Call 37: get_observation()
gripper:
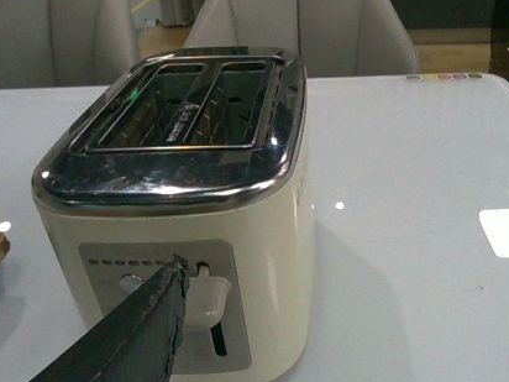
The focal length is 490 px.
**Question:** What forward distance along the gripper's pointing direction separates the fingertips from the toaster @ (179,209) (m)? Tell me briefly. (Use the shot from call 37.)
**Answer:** Something like 0.127 m.

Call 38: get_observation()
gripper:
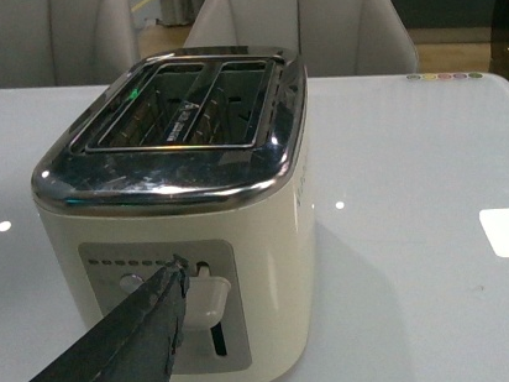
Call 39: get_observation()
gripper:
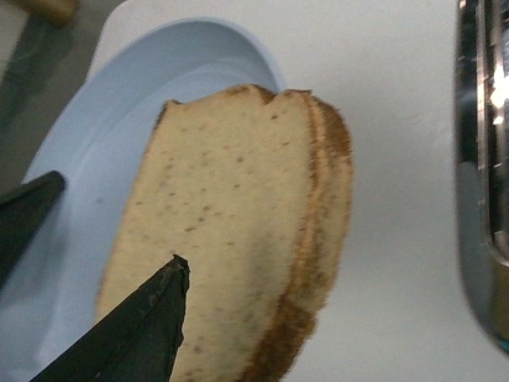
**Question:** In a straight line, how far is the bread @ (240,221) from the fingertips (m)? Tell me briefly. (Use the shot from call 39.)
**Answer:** Looks like 0.071 m.

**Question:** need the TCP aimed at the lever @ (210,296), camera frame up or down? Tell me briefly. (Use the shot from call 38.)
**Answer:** Direction: down.

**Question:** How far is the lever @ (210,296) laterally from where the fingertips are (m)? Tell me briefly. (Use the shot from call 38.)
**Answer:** Probably 0.070 m left.

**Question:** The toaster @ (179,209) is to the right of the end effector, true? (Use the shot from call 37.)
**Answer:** no

